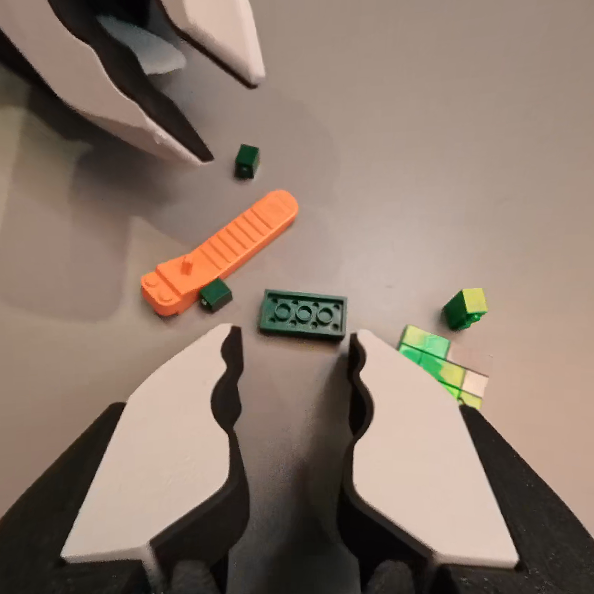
(1) Depth to the orange brick separator at (218, 259), please. Reply in plain English.
Solution: Roughly 158 mm from the viewpoint.
(2) Please compare the dark green plate at (303, 315) and the spot at pixel (217, 207) and say which is nearer to the camera. Reply in plain English.
Solution: The dark green plate at (303, 315) is nearer the lens.
(3) How far do you reckon the orange brick separator at (218, 259) is from the small dark green cube at (215, 294)? Reply in plain English.
Solution: 16 mm or so.
(4) Give the depth of the spot at pixel (503, 96) relative to the camera. Reply in plain English.
Solution: Around 209 mm.
(5) I need the actual distance from the dark green plate at (303, 315) to the small bright green brick at (465, 308), not the on-screen one. Reply in plain English.
Solution: Straight line: 60 mm.
